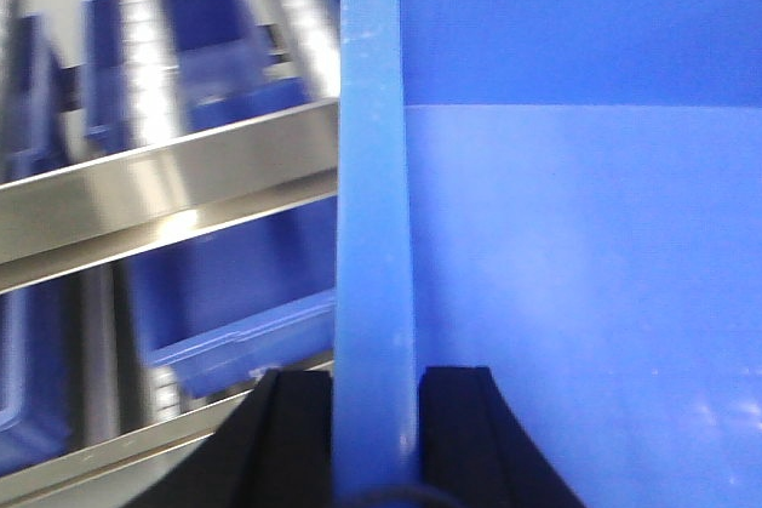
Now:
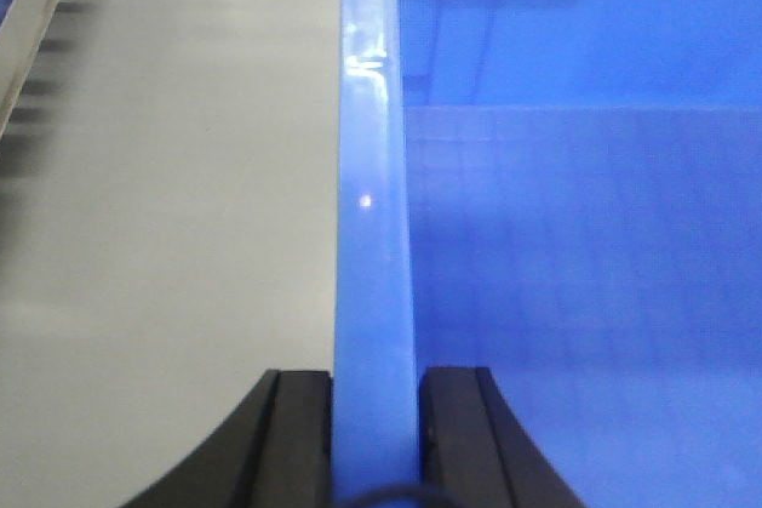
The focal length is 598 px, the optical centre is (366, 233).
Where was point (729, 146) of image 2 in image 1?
[728, 149]
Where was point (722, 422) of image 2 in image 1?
[721, 425]
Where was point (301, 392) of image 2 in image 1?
on the gripper
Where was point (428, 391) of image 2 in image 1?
on the gripper
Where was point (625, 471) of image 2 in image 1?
[624, 473]
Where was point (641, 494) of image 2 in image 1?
[639, 496]
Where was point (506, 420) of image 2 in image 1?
on the gripper
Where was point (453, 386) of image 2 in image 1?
on the gripper
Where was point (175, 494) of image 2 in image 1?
on the gripper
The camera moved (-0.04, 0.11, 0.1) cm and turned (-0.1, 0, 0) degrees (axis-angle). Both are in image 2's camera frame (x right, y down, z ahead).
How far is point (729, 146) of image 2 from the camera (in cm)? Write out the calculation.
Same point in image 1: (728, 149)
Lens distortion: small
Without the rotation = (728, 149) rotated by (0.1, 0, 0) degrees = (728, 148)
Disparity in y = 148 − 146 = 2 px, too small to triangulate
Depth by eye ≈ 33.2 cm
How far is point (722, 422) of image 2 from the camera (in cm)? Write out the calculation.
Same point in image 1: (721, 425)
Lens distortion: small
Without the rotation = (721, 425) rotated by (0.1, 0, 0) degrees = (721, 424)
Disparity in y = 424 − 422 = 2 px, too small to triangulate
Depth by eye ≈ 27.0 cm
